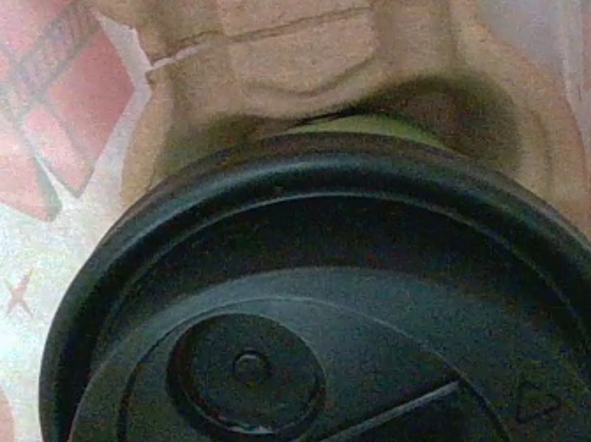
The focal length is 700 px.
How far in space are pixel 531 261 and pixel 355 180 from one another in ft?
0.078

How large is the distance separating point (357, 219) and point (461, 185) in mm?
13

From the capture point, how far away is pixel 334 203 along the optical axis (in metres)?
0.082

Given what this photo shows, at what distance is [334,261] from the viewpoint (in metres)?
0.073

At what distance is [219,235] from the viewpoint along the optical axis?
0.270ft

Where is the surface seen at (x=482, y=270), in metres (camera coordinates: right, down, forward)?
(0.021, 0.006, 0.077)

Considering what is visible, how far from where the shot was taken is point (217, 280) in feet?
0.243

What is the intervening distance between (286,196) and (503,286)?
0.027 m

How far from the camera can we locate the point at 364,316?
7.3 centimetres

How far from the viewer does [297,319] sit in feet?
0.244

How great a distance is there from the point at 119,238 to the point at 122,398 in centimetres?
2.0

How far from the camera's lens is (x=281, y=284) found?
0.237 feet

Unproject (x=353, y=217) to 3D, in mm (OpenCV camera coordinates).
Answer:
(7, 0, 79)

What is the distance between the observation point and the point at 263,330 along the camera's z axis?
0.259 feet

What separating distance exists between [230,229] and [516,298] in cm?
3.3

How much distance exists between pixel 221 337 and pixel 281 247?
0.044 ft

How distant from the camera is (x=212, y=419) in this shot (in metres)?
0.084

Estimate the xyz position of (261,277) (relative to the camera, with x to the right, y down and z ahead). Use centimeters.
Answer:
(-0.3, 0.6, 7.3)
